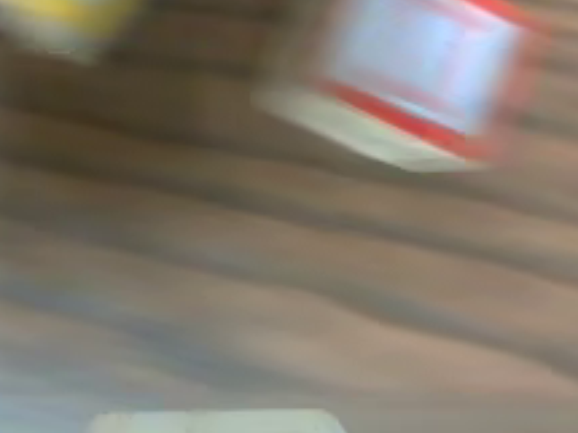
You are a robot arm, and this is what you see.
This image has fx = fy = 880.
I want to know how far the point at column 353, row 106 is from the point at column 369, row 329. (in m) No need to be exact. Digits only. 0.05
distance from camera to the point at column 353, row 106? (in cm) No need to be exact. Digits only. 15
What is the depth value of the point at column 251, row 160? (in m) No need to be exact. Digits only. 0.18
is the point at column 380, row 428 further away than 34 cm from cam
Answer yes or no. no
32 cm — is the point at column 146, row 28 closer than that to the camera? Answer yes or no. yes
